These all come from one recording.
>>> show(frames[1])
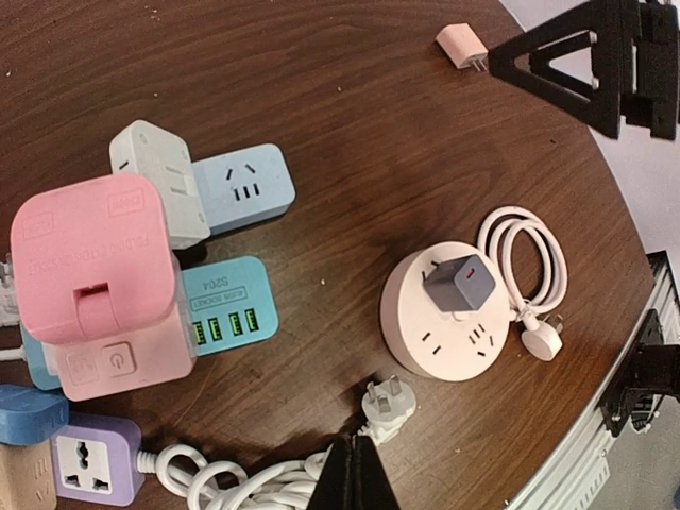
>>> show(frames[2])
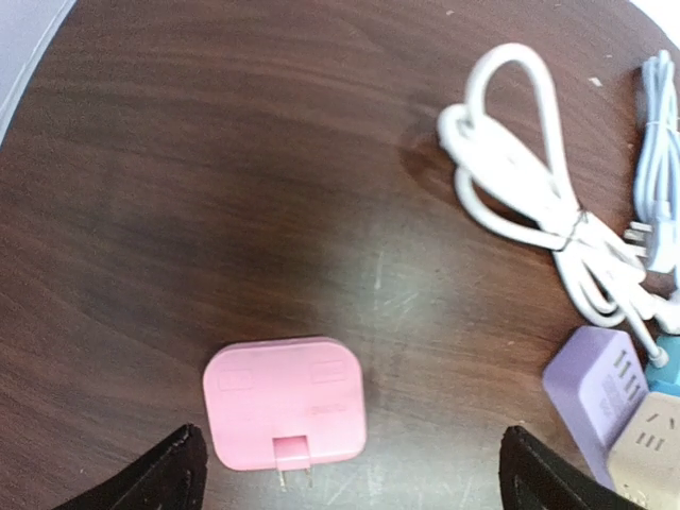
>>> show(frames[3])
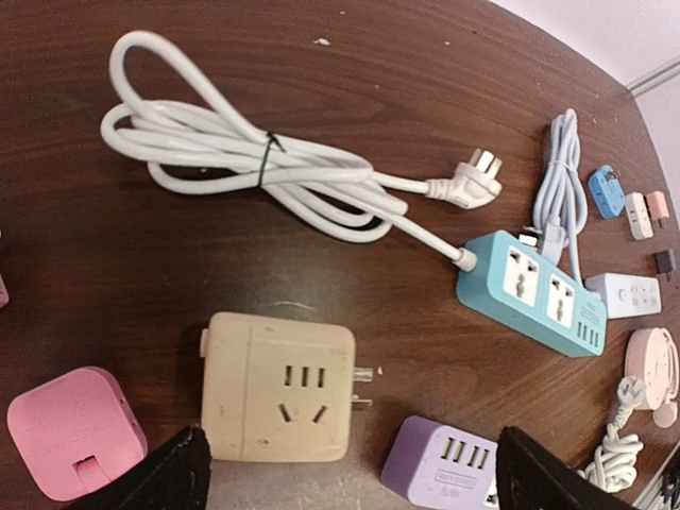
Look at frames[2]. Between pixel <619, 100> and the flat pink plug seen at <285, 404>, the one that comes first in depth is the flat pink plug seen at <285, 404>.
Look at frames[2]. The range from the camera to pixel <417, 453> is 16.2 centimetres.
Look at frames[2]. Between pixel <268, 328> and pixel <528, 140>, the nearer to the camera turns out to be pixel <268, 328>.
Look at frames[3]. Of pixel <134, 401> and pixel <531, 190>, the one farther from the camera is pixel <531, 190>.
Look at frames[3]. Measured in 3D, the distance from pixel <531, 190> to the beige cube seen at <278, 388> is 28.2 centimetres.
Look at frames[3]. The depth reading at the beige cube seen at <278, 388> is 12.4 centimetres.
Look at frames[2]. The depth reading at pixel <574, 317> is 18.4 centimetres.
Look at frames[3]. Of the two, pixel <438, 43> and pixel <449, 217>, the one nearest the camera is pixel <449, 217>.
